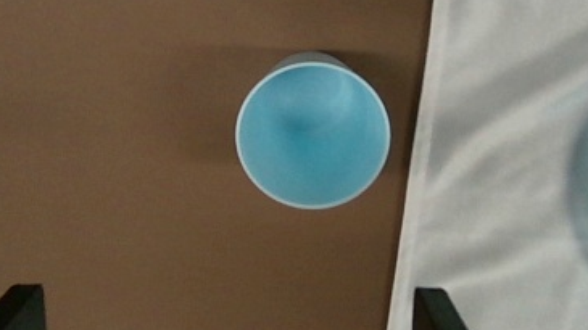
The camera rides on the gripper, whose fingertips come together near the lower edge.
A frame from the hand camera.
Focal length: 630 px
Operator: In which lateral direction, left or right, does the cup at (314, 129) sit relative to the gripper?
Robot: right
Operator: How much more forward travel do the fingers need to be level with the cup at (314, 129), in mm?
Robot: around 228mm
